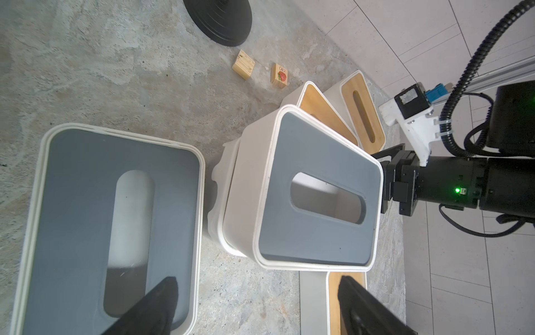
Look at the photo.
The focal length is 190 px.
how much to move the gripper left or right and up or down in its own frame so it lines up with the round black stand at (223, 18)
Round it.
The in-plane displacement from the gripper axis to the round black stand at (223, 18) amounts to 5 centimeters left and 16 centimeters up.
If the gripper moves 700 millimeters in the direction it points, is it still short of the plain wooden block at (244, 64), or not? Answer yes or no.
no
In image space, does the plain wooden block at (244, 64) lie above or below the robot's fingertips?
The plain wooden block at (244, 64) appears above the robot's fingertips in the photo.
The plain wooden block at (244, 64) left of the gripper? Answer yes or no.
yes
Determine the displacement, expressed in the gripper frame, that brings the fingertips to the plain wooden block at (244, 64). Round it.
Go 2 centimeters left, 10 centimeters up and 28 centimeters forward.
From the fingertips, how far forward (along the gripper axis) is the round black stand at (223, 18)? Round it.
About 29 centimeters, forward only.
